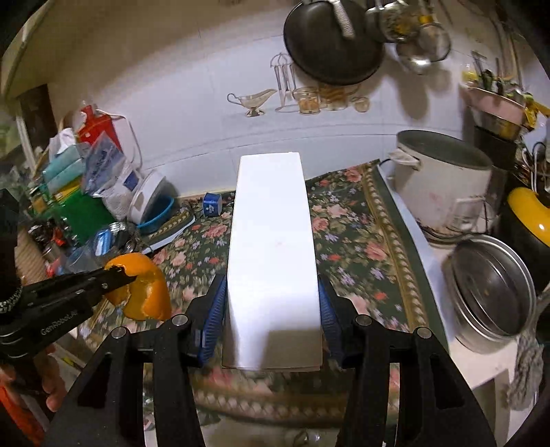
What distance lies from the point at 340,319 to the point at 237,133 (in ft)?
1.82

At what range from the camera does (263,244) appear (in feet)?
0.39

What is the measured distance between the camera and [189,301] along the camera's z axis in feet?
1.23

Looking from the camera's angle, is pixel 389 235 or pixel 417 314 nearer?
pixel 417 314

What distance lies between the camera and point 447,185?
269mm

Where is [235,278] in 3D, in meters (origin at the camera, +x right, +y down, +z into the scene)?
(-0.018, 0.028, 0.111)

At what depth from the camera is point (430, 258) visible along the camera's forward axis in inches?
12.29

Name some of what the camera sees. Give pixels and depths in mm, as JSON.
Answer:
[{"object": "orange peel", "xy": [146, 291], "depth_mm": 136}, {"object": "white box", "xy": [272, 254], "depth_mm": 116}, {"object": "blue capsule", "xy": [211, 205], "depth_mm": 570}]

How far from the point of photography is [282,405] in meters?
0.20

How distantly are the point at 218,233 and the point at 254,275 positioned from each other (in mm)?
438

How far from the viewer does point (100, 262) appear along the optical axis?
41.3 centimetres

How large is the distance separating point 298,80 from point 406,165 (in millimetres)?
318

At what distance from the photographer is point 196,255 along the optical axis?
0.48 meters

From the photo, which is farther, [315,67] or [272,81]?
[272,81]

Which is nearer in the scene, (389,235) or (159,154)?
(389,235)

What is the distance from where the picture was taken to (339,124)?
0.48m

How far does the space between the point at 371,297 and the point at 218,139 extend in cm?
53.7

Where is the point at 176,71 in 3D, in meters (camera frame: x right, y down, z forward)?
(-0.255, -0.429, 0.422)
